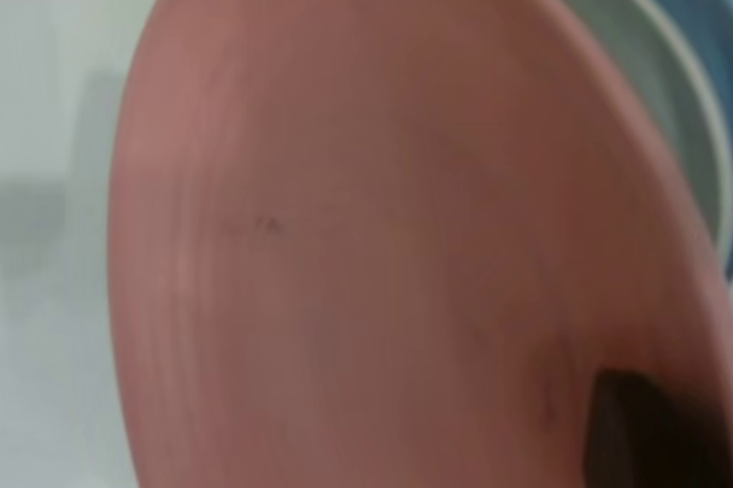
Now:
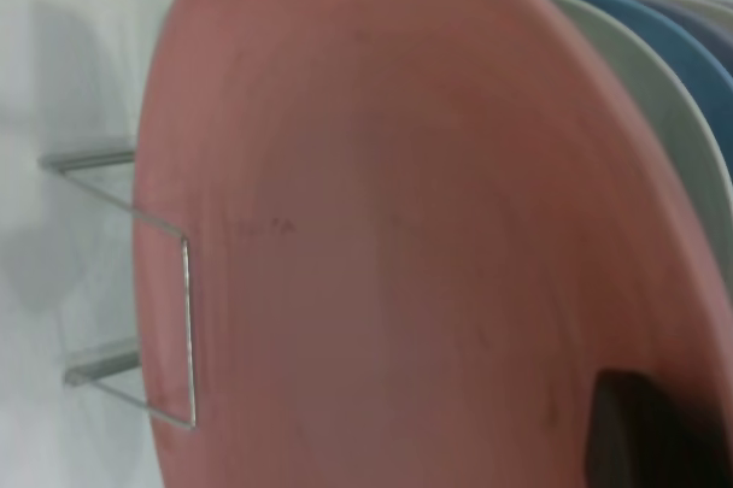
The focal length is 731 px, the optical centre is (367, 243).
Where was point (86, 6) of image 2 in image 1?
[103, 40]
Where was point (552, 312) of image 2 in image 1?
[426, 199]
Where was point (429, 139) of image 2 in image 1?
[323, 79]
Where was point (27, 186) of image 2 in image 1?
[86, 197]
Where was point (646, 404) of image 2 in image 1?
on the gripper
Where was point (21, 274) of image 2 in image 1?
[96, 269]
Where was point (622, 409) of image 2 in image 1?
on the gripper
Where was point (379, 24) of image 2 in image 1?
out of view
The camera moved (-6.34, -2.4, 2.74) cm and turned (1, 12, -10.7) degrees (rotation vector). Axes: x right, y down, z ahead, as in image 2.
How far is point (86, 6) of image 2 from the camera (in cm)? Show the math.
Same point in image 1: (103, 40)
Lens distortion: small
With the camera's turn undone = (103, 40) rotated by (-1, -12, 10.7) degrees = (-37, -31)
Shift in x = -37 − 86 = -123 px
Pixels from centre = -37 − 367 = -404 px
Depth = (focal length × move right − pixels from centre × move ahead) / shift = (731 × (-6.34) − (-404) × 2.74) / (-123) = (-4634.54 − (-1106.96)) / (-123) = -3527.58 / (-123) = 28.7 cm
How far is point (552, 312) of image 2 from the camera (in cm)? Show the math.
Same point in image 1: (426, 199)
Lens distortion: small
With the camera's turn undone = (426, 199) rotated by (-1, -12, 10.7) degrees = (279, 209)
Shift in x = 279 − 552 = -273 px
Pixels from centre = 279 − 367 = -88 px
Depth = (focal length × move right − pixels from centre × move ahead) / shift = (731 × (-6.34) − (-88) × 2.74) / (-273) = (-4634.54 − (-241.12)) / (-273) = -4393.42 / (-273) = 16.1 cm
